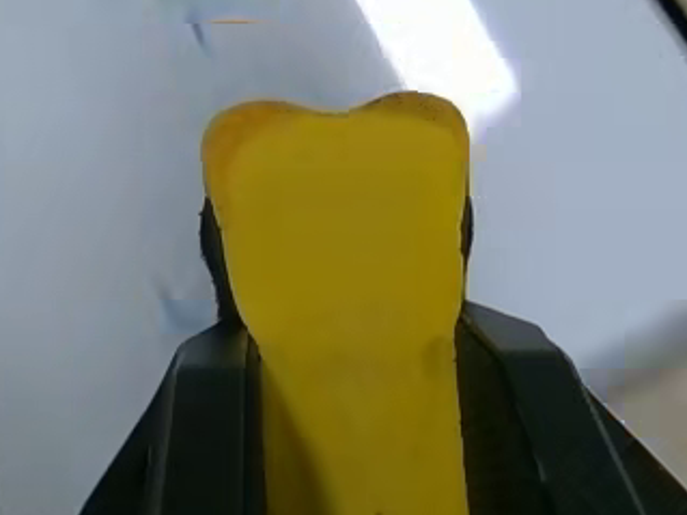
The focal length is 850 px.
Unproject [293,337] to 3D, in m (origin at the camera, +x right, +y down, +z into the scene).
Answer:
(-0.005, 0.009, 0.092)

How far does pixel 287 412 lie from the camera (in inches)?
3.55

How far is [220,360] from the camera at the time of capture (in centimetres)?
8.4

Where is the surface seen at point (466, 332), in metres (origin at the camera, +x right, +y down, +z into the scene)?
(0.013, 0.008, 0.092)

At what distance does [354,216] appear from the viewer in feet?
0.312

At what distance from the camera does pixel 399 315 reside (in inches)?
3.65

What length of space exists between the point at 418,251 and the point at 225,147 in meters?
0.025

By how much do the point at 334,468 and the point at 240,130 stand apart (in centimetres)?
4.0

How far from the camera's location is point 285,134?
0.320 ft

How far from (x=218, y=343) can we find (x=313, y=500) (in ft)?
0.064

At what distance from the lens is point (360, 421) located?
0.297ft

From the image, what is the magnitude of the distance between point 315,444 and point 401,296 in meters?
0.018

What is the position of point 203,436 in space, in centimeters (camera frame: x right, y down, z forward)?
(-1.2, 1.5, 7.1)

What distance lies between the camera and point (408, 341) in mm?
92

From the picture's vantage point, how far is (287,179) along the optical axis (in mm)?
96

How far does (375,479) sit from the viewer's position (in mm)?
90
